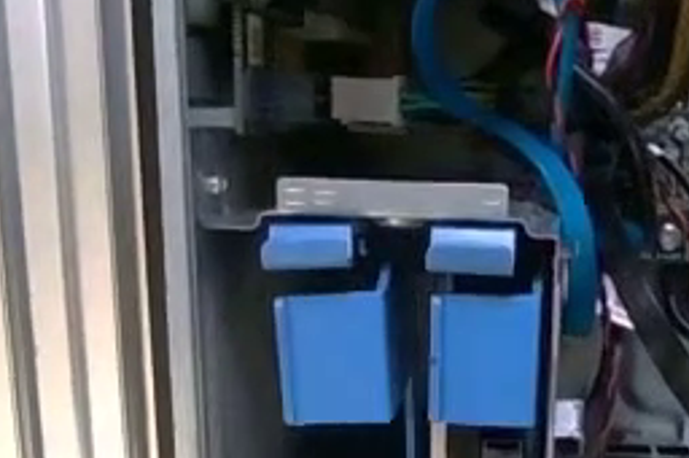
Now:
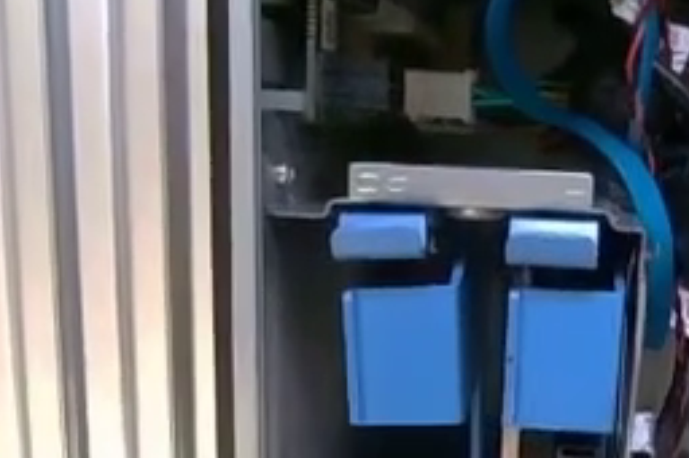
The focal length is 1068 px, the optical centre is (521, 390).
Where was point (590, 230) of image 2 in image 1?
[507, 238]
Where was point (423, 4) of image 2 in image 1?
[352, 9]
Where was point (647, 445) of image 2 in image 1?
[575, 431]
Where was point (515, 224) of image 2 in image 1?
[436, 233]
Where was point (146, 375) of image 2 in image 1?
[96, 365]
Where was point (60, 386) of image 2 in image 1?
[12, 377]
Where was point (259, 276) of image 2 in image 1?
[193, 287]
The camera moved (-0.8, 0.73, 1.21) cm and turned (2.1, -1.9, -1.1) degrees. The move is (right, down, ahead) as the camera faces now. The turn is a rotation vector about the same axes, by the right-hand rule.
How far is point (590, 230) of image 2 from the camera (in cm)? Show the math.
Same point in image 1: (507, 238)
Lens distortion: small
With the camera's turn undone = (507, 238) rotated by (-2.1, 1.9, 1.1) degrees = (545, 278)
Shift in y = 278 - 230 = 48 px
Pixels from centre = 278 - 390 = -112 px
Depth = (focal length * move down - pixels from centre * move ahead) / shift = (1068 * 0.73 - (-112) * 1.21) / 48 = (779.64 - (-135.52)) / 48 = 915.16 / 48 = 19.1 cm
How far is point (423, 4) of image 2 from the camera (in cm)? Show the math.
Same point in image 1: (352, 9)
Lens distortion: small
With the camera's turn undone = (352, 9) rotated by (-2.1, 1.9, 1.1) degrees = (397, 51)
Shift in y = 51 - 4 = 47 px
Pixels from centre = 51 - 390 = -339 px
Depth = (focal length * move down - pixels from centre * move ahead) / shift = (1068 * 0.73 - (-339) * 1.21) / 47 = (779.64 - (-410.19)) / 47 = 1189.83 / 47 = 25.3 cm
